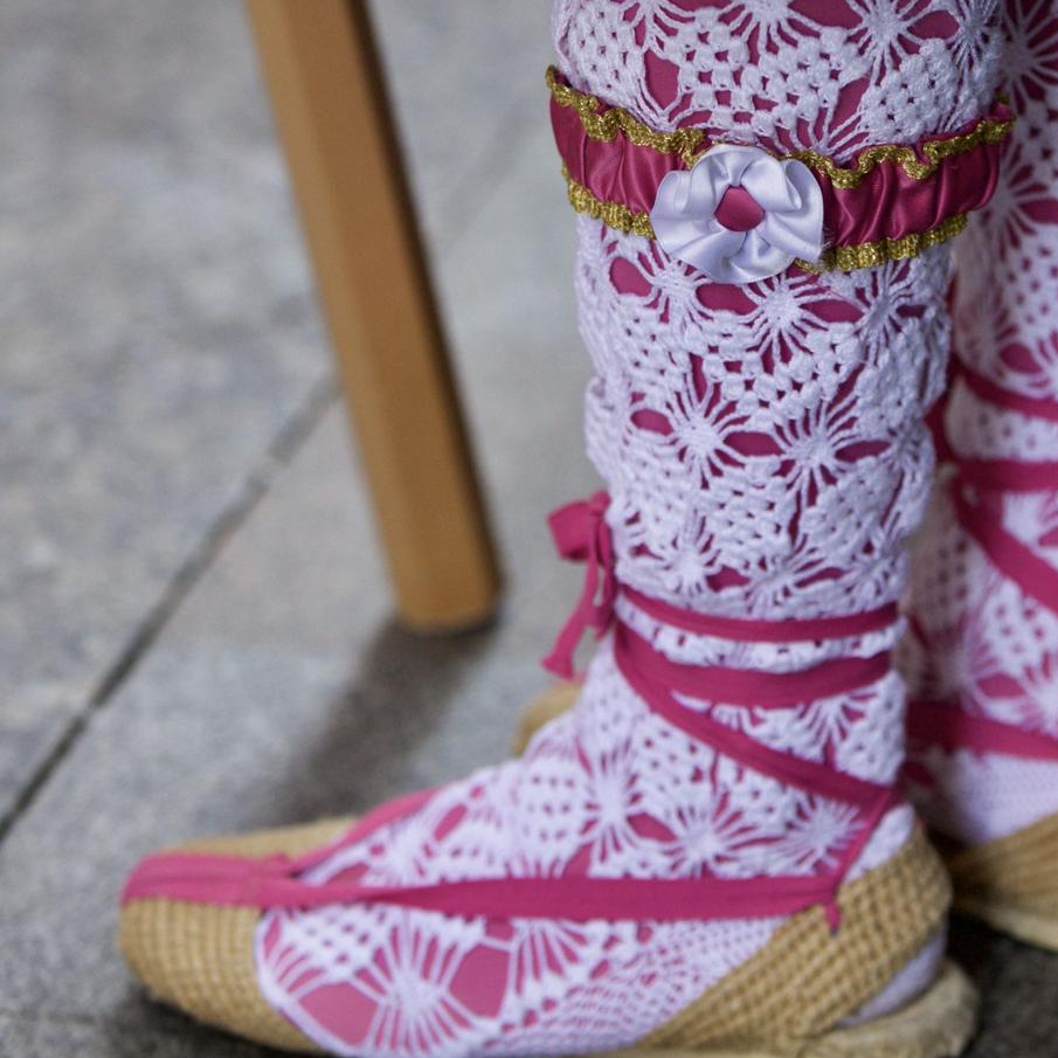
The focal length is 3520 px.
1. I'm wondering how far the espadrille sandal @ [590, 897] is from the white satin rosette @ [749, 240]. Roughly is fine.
24 centimetres
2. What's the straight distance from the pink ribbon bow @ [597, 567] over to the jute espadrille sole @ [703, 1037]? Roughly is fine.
15 centimetres
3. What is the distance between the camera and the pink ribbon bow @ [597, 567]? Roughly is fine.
105 centimetres
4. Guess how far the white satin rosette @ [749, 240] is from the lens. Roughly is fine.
94 centimetres
